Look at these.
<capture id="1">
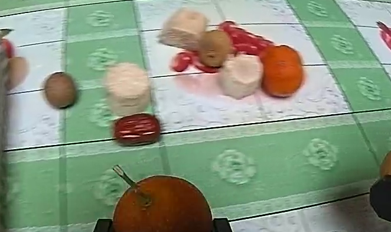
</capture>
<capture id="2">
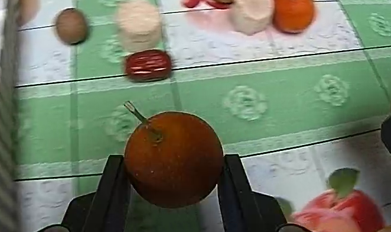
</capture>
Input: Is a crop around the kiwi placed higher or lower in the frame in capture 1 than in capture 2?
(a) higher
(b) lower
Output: b
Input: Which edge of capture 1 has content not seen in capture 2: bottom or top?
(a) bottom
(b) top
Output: b
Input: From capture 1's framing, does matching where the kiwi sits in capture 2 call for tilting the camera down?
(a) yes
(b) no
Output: a
